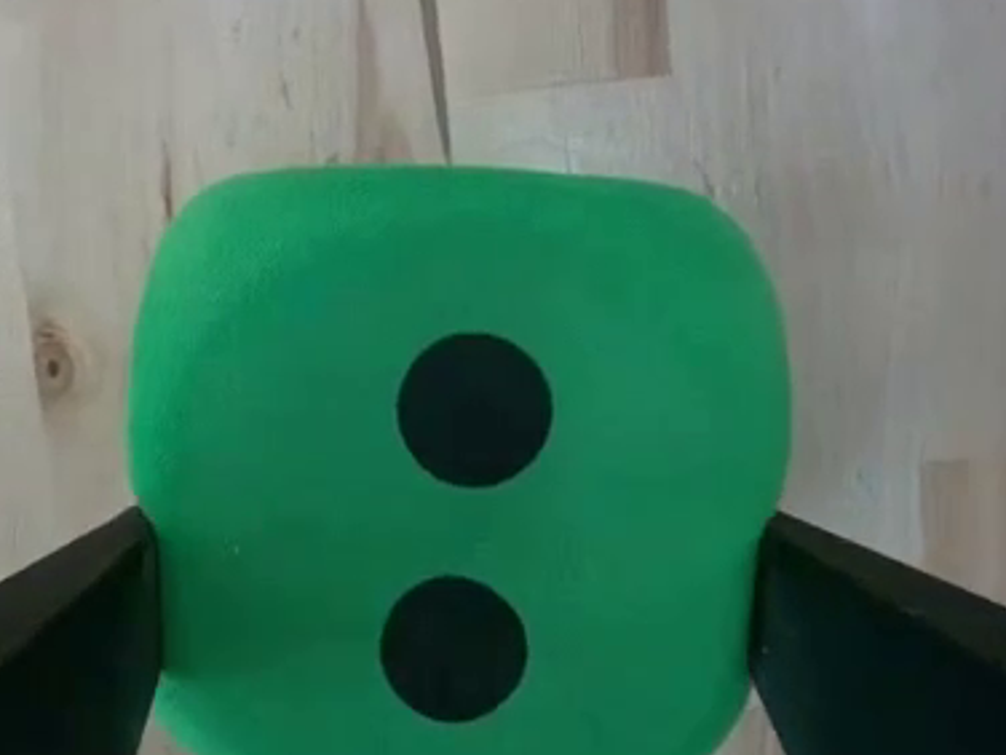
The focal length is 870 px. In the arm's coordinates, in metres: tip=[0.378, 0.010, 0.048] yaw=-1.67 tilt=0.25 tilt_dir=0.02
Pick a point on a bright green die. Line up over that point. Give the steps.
Bright green die: pixel (448, 485)
Going straight down, the gripper lands at: (457, 536)
Offset right in the image ≈ -0.002 m
Offset up in the image ≈ 0.010 m
Image right, in the arm's axes = (cos(yaw), sin(yaw)) = (cos(-1.67), sin(-1.67)) = (-0.099, -0.995)
Image up, in the arm's axes = (-sin(yaw), cos(yaw)) = (0.995, -0.099)
Move = offset right · image right + offset up · image up = -0.002 · (-0.099, -0.995) + 0.010 · (0.995, -0.099) = (0.010, 0.001) m
New position = tip + move = (0.378, 0.010) + (0.010, 0.001) = (0.388, 0.011) m
Distance to move = √(0.010² + 0.001²) = 0.010 m
Already lined up (within 0.02 m)? 0.010 < 0.02, so yes
